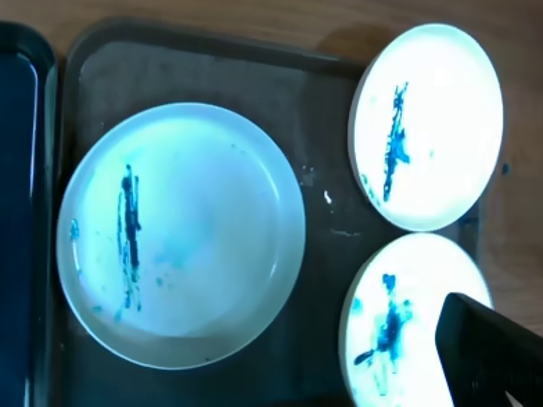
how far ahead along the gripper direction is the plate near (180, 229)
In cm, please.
About 20.6 centimetres

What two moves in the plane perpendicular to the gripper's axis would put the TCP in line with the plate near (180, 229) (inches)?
Left 1.0 inches and down 4.8 inches

